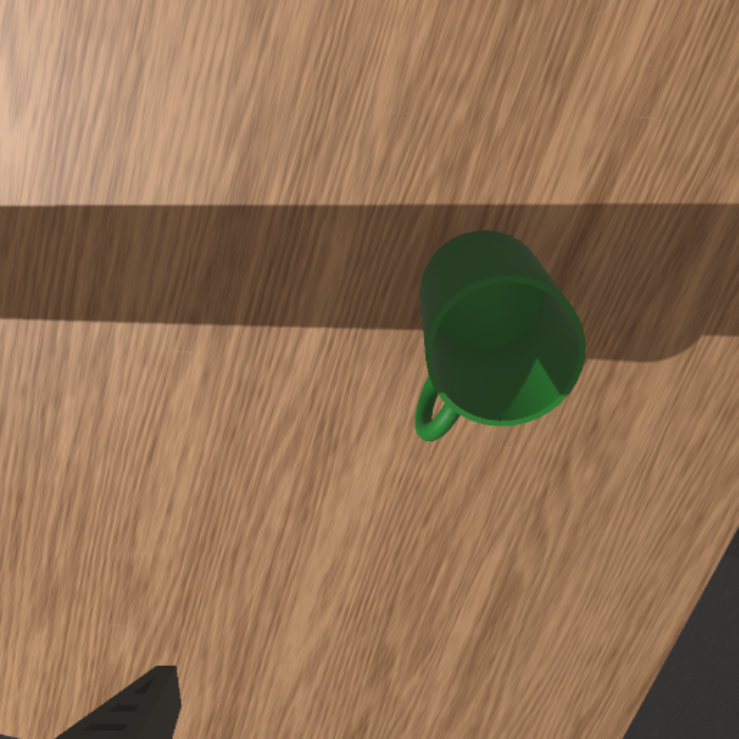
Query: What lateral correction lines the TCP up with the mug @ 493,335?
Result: right: 40 millimetres
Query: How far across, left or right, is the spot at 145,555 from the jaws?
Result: left: 192 millimetres
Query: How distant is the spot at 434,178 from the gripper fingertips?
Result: approx. 347 millimetres
